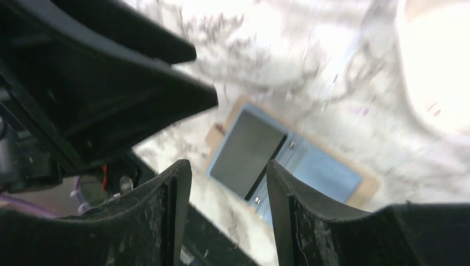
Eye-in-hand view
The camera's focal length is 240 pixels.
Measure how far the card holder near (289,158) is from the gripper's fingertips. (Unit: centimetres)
Roughly 10.3 cm.
